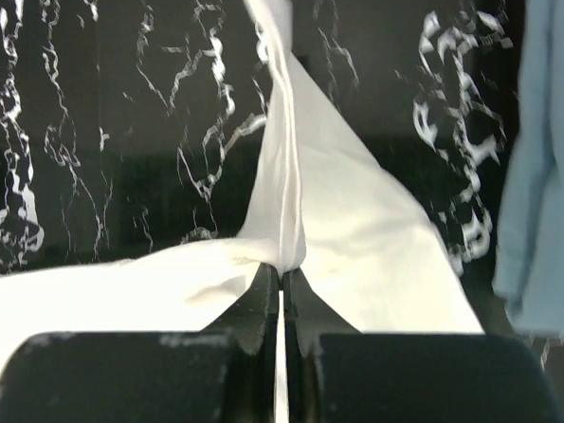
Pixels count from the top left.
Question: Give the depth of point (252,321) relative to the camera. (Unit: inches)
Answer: around 3.4 in

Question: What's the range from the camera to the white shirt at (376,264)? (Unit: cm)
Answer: around 23.2 cm

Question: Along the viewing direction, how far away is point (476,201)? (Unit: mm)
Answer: around 224 mm

